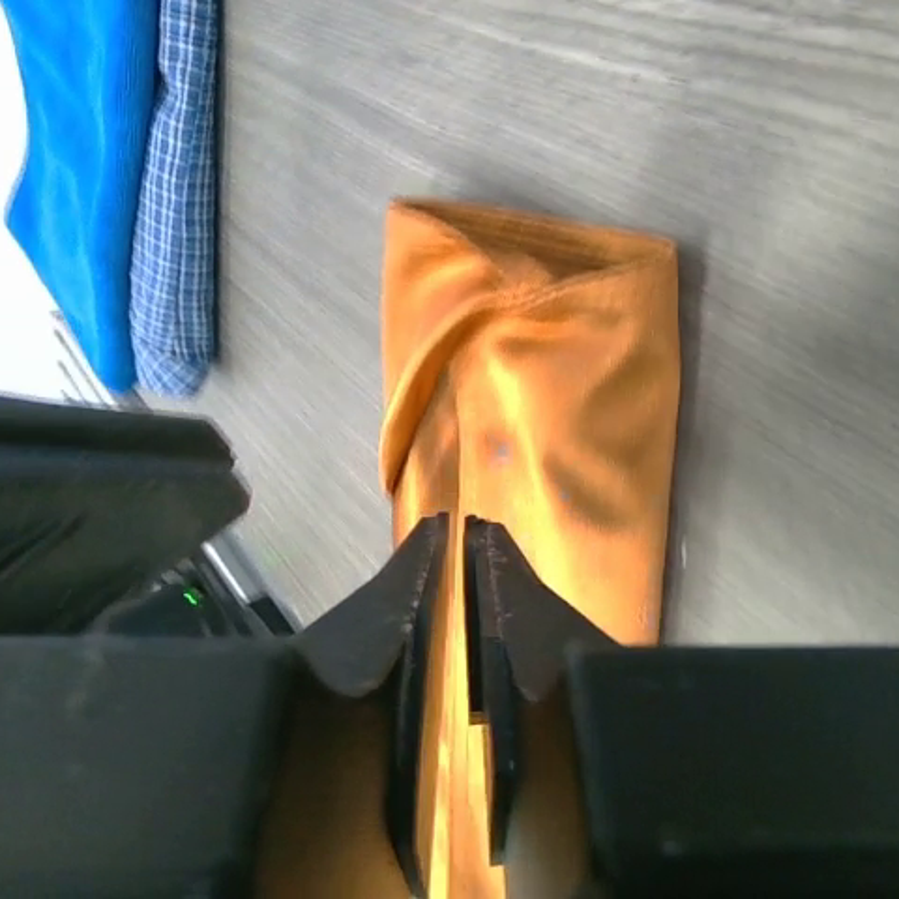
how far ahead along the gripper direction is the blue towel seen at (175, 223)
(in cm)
17.7 cm
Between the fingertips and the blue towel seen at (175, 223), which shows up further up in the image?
the blue towel seen at (175, 223)
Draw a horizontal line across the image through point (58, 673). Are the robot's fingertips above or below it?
above
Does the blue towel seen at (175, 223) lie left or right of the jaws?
left
